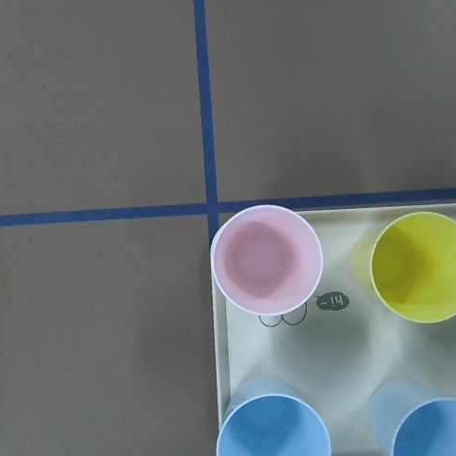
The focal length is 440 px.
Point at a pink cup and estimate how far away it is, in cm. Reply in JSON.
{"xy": [267, 256], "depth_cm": 38.3}
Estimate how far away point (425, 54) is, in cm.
39.9
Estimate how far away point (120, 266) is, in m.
0.388
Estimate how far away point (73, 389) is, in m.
0.381
